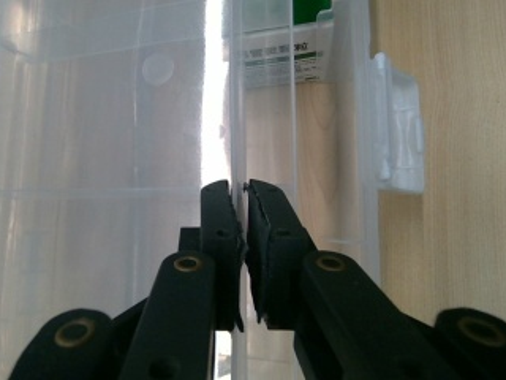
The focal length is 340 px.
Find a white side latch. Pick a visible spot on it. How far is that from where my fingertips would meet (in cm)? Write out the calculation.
Where the fingertips would meet: pixel (232, 212), depth ≈ 11.4 cm
White side latch: pixel (394, 154), depth ≈ 16.2 cm
Forward = object depth - fingertip depth = 16.2 - 11.4 = 4.8 cm
Right of the fingertips ≈ 8.1 cm
Down from the fingertips ≈ -2.4 cm
Straight-line distance = √(forward² + right² + down²) = √(4.8² + 8.1² + (-2.4)²) = 9.7 cm
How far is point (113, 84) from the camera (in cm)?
22.5
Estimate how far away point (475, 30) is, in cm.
24.1
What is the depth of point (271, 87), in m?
0.279
